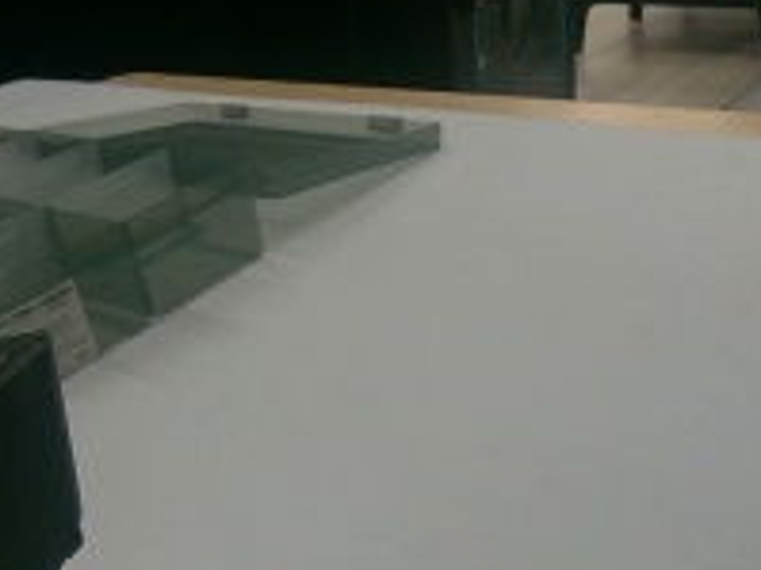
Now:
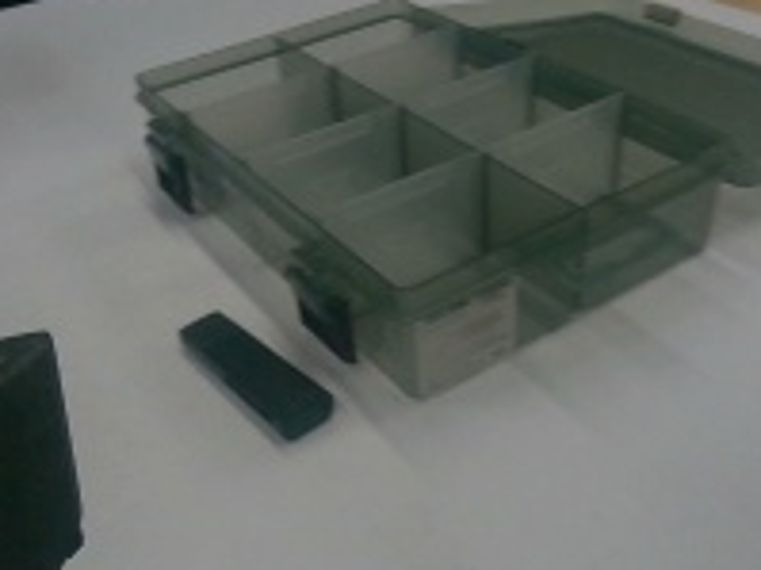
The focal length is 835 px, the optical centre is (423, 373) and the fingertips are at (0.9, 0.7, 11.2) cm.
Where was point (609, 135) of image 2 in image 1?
[166, 186]
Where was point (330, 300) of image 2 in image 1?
out of view
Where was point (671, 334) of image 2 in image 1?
[240, 316]
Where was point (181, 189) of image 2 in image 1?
out of view
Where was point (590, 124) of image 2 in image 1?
[143, 177]
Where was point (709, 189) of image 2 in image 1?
[242, 203]
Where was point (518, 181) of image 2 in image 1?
[72, 220]
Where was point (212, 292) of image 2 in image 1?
out of view
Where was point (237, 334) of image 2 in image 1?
out of view
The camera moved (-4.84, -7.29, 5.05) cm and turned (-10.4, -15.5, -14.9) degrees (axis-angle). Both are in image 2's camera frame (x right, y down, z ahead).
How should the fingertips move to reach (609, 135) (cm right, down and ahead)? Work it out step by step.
Match in image 1: (166, 186)
Lens distortion: small
Without the rotation = (166, 186) rotated by (10.4, 15.5, 14.9) degrees = (466, -4)
Shift in x = 466 - 609 = -143 px
Pixels from centre = 466 - 423 = 43 px
Depth = (focal length · move right - pixels from centre · move ahead) / shift = (835 · (-4.84) - 43 · 5.05) / (-143) = (-4041.4 - 217.15) / (-143) = -4258.55 / (-143) = 29.8 cm
Right of the camera = (x - centre x) · depth / focal length = (609 - 423) · 29.8 / 835 = 6.6 cm
Down from the camera = (y - centre y) · depth / focal length = (135 - 373) · 29.8 / 835 = -8.5 cm
Offset = (right, down, depth) - fingertips = (6.6, -8.5, 29.8) - (0.9, 0.7, 11.2) = (5.7, -9.2, 18.6) cm
Between the fingers? no
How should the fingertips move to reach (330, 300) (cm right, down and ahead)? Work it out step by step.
Match in image 1: out of view, so can't triangulate
Depth by eye ≈ 23.7 cm
Right of the camera = (x - centre x) · depth / focal length = (330 - 423) · 23.7 / 835 = -2.6 cm
Down from the camera = (y - centre y) · depth / focal length = (300 - 373) · 23.7 / 835 = -2.1 cm
Offset = (right, down, depth) - fingertips = (-2.6, -2.1, 23.7) - (0.9, 0.7, 11.2) = (-3.5, -2.8, 12.5) cm
Between the fingers? no
